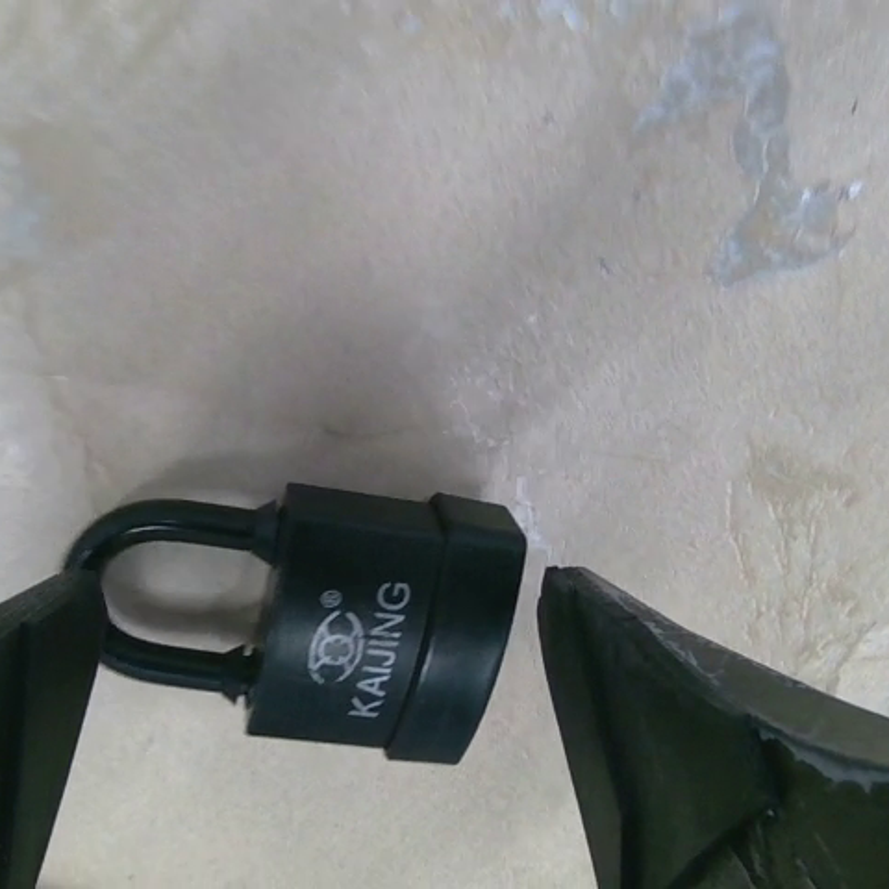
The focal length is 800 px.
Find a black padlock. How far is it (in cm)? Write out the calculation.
Location: (367, 667)
Endpoints: (266, 734), (308, 486)
Size in pixels = sqrt((308 - 266)**2 + (734 - 486)**2) = 252 px
True size ~ 5.2 cm
Depth = focal length * true size / size in pixels = 800 * 5.2 / 252 = 16.5 cm
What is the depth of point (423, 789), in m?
0.207
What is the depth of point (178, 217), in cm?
14.7
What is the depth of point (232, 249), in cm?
15.1
